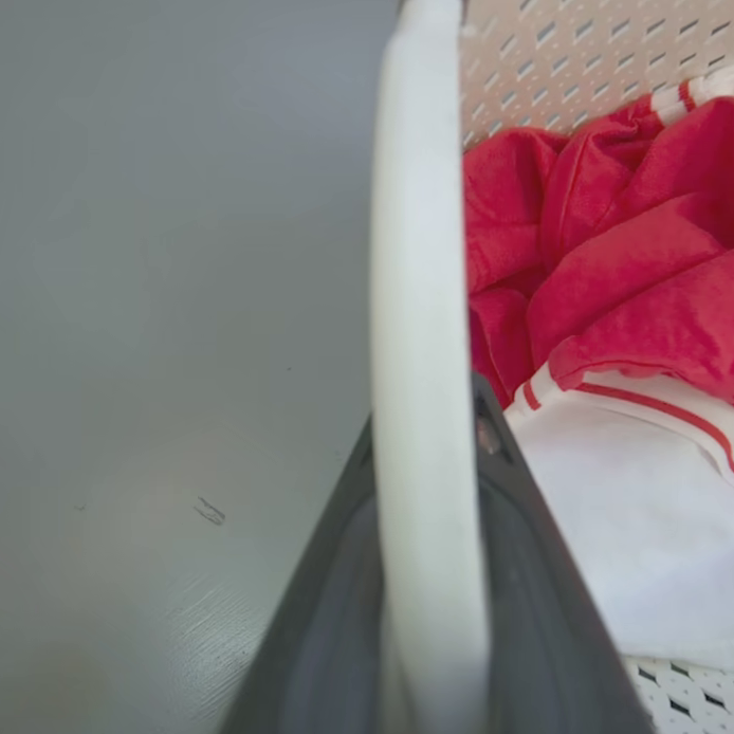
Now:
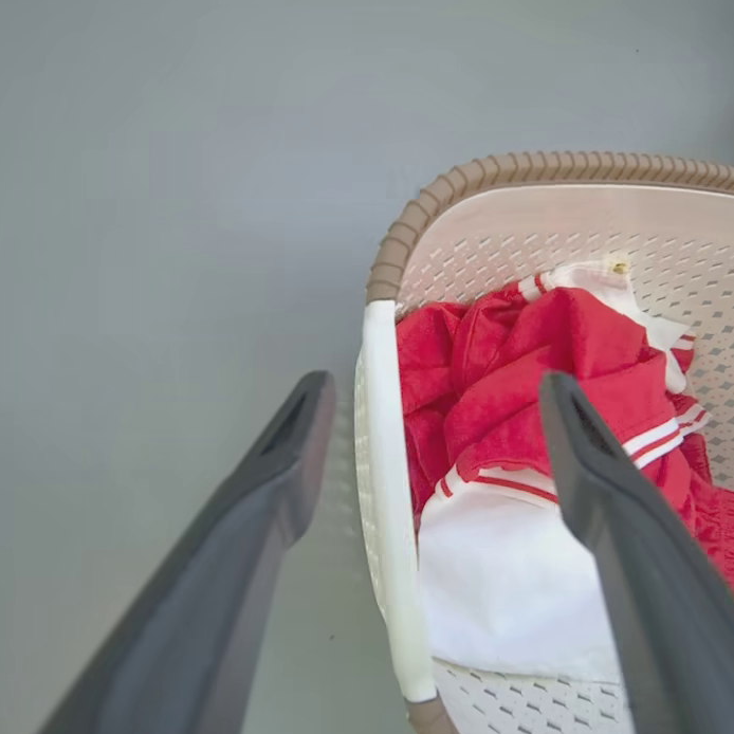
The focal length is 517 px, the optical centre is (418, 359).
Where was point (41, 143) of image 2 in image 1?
[40, 46]
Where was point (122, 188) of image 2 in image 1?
[101, 76]
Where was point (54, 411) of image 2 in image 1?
[75, 241]
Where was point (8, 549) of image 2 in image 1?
[58, 330]
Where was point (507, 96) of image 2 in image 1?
out of view
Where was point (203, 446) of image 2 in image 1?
[179, 264]
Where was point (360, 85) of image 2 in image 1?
out of view
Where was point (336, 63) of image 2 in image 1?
out of view
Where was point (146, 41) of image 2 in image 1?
out of view
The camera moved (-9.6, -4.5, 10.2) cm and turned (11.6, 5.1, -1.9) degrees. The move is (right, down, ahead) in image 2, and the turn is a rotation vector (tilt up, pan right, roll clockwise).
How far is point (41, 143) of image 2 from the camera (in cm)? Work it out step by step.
Same point in image 1: (40, 46)
Lens distortion: too large to triangulate
Depth by eye: about 26.0 cm
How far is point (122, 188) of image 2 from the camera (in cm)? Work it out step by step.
Same point in image 1: (101, 76)
Lens distortion: too large to triangulate
Depth by eye: about 27.0 cm
